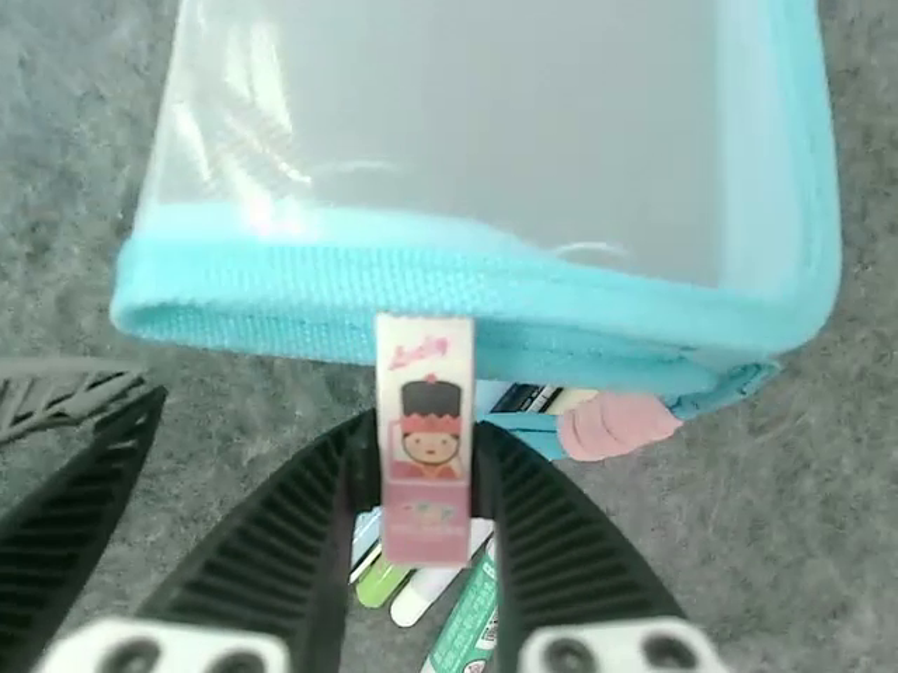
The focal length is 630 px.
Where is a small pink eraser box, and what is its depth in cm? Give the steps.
Pixel: (424, 370)
Opposite edges: (378, 440), (470, 440)
Apparent size = 470 - 378 = 92 px
Actual size ~ 1.7 cm
Depth = focal length * actual size / apparent size = 630 * 1.7 / 92 = 11.6 cm
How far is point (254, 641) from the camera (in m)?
0.071
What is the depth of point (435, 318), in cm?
10.6
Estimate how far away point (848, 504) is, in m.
0.236
